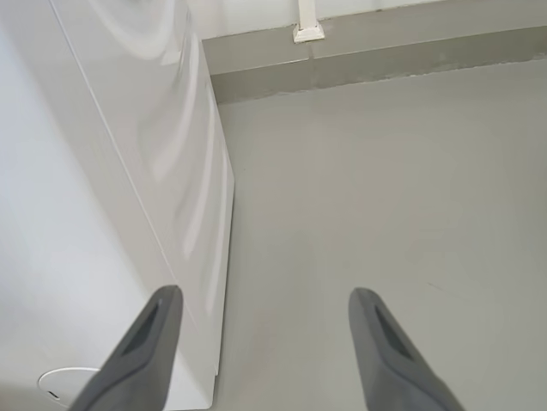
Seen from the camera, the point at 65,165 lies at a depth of 22 centimeters.
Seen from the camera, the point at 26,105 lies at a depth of 20 centimeters.
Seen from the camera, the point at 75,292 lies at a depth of 29 centimeters.
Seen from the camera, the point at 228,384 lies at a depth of 46 centimeters.
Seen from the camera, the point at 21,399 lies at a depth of 40 centimeters.
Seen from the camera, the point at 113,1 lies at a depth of 29 centimeters.
